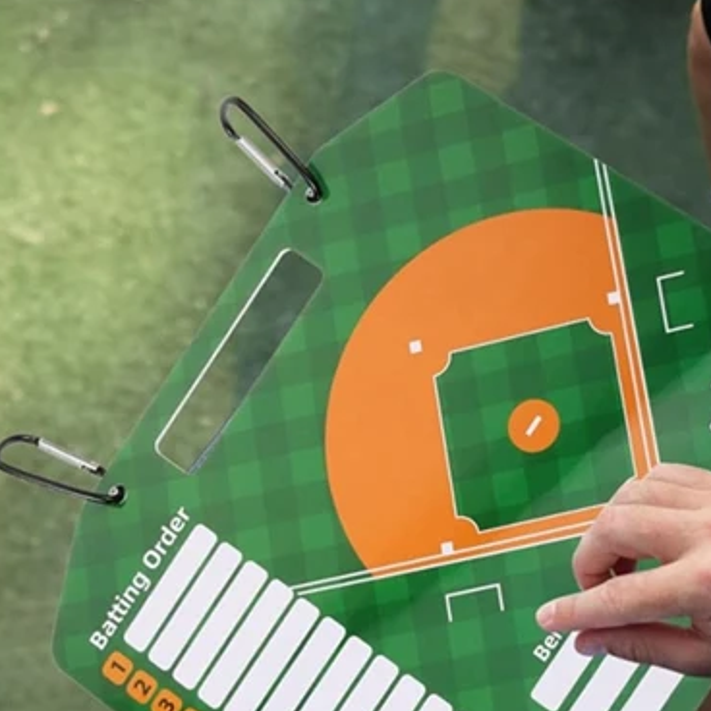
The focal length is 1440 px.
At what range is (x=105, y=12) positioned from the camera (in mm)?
1499

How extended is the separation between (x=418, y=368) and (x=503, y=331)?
0.18ft

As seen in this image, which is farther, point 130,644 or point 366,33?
point 366,33

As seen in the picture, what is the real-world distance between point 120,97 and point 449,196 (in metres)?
0.67

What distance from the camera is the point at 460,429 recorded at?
0.86 metres

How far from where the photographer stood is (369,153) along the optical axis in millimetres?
896

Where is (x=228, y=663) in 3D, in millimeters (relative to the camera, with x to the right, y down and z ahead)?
(-74, 180, 836)

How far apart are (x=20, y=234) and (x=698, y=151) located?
0.67 meters

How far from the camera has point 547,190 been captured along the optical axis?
2.90 feet

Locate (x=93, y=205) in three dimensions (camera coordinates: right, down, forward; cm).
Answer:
(-26, -15, 145)

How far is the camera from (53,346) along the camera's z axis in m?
1.41

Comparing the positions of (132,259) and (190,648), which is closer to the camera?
(190,648)

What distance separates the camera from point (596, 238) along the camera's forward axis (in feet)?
2.87

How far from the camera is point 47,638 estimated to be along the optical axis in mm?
1349

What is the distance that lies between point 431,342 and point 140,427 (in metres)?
0.18

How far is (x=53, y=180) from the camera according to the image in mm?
1456

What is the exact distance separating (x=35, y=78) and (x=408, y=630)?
0.86 meters

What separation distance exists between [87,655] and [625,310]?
14.9 inches

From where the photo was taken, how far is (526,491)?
0.85 meters

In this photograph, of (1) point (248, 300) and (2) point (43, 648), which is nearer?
(1) point (248, 300)

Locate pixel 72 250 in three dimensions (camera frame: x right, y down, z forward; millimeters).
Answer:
(-275, -101, 1435)
